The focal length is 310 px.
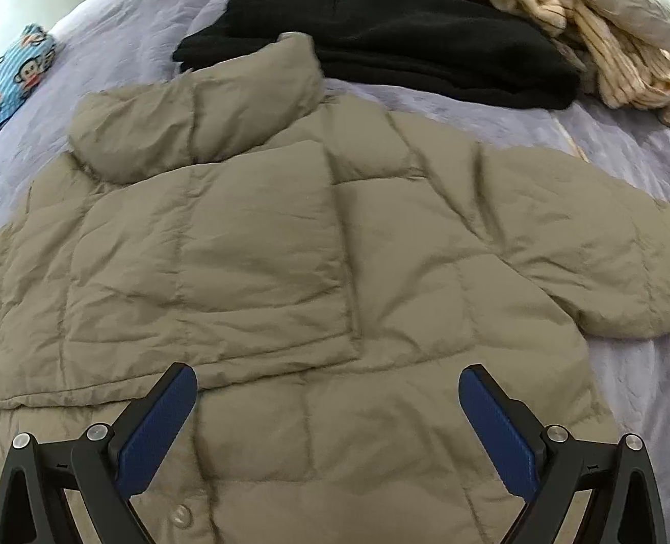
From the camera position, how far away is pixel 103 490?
0.040 metres

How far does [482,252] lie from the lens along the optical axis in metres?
0.183

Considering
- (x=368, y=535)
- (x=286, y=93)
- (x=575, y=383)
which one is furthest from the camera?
(x=286, y=93)

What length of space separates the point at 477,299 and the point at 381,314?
0.058 m

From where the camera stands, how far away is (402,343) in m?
0.163

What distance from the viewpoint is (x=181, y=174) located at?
0.187m

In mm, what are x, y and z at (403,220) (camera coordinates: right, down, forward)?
(43, -32, 193)

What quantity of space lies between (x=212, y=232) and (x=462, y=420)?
174 millimetres

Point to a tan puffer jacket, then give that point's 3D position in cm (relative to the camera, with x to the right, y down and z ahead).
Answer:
[272, 258], at (-3.5, -0.7, 17.2)

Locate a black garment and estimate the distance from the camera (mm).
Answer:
(384, 34), 255 mm

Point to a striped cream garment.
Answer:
[593, 44]

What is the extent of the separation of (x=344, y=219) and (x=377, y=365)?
91 mm

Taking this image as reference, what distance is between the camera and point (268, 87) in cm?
19.5

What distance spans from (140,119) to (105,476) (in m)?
0.236

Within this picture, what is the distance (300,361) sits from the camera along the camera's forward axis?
0.524 feet

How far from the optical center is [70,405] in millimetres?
136

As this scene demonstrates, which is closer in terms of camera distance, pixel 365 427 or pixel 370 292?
pixel 365 427

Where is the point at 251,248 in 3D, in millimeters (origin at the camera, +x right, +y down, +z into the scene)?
(-47, -13, 171)

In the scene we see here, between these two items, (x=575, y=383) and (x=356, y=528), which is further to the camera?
(x=575, y=383)

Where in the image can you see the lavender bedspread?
(629, 141)

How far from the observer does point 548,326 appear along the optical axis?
0.159 meters
